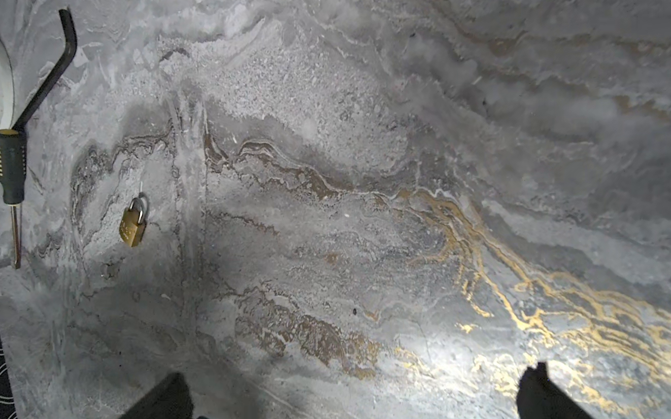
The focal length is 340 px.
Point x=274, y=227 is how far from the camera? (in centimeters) Approximately 23.2 centimeters.
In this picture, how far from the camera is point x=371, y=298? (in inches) Approximately 7.7 inches.
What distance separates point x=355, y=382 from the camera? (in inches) Approximately 8.2 inches.
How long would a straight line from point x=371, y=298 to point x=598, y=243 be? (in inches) Approximately 4.4 inches.
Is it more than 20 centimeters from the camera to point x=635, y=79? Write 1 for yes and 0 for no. 0
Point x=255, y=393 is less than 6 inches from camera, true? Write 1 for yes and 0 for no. 0
